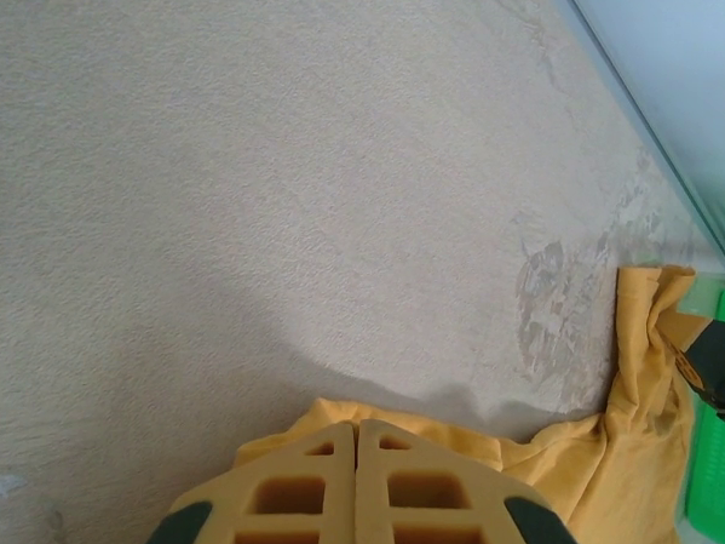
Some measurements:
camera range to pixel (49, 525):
11.0 cm
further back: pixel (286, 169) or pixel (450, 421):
Pixel (450, 421)
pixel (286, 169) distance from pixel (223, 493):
10.4 cm
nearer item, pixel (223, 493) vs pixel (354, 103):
Pixel (223, 493)
